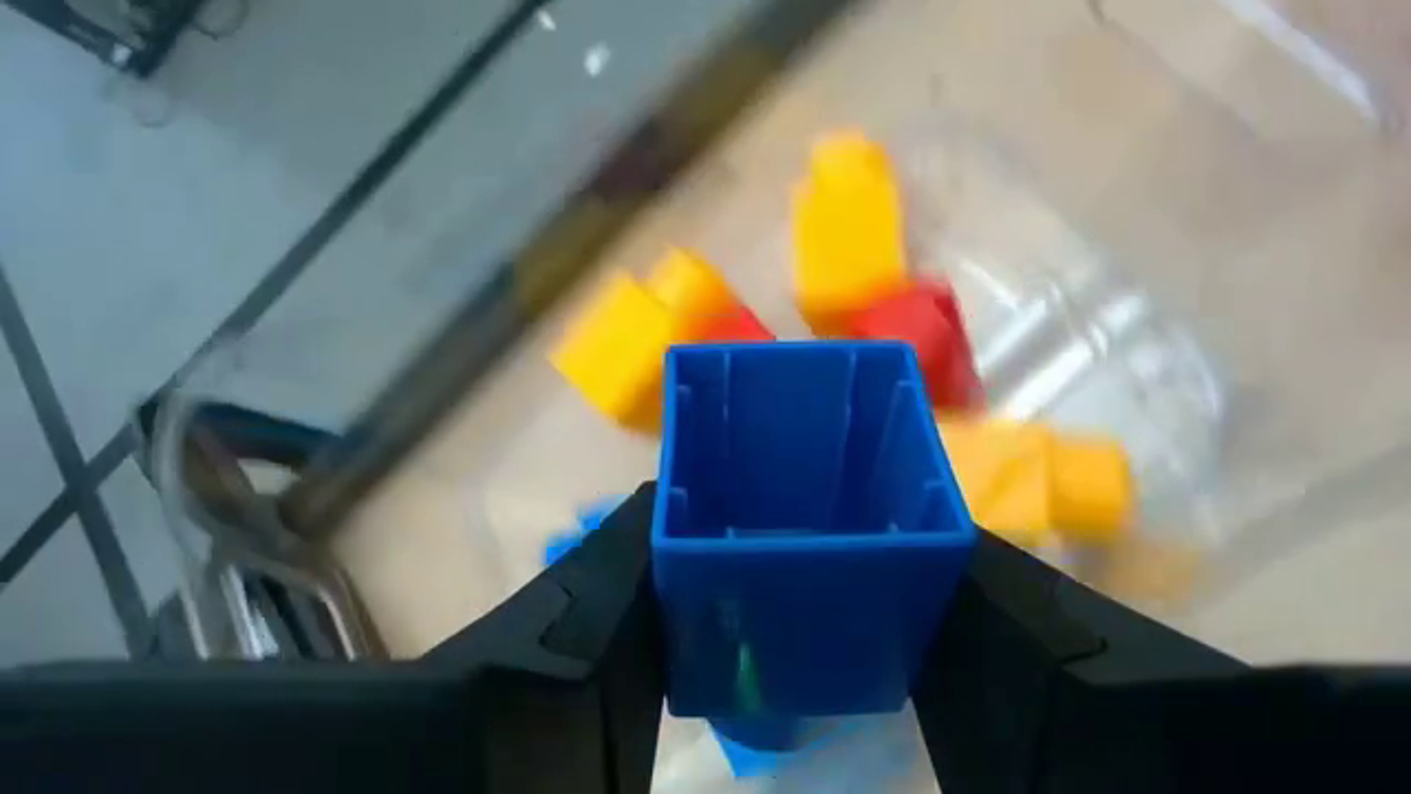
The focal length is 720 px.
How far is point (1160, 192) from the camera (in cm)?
21.6
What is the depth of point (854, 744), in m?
0.211
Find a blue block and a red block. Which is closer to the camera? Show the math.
Blue block: at (810, 519), depth: about 11.0 cm
Red block: at (913, 316), depth: about 17.3 cm
Comparison: 11.0 < 17.3
Closer to the camera: blue block
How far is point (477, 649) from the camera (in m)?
0.062
